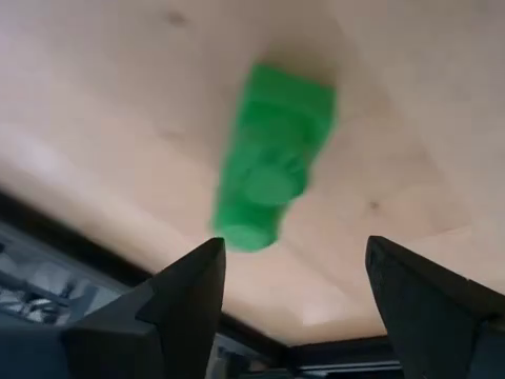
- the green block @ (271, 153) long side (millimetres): 61
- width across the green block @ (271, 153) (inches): 1.0
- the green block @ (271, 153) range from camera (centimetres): 9.8
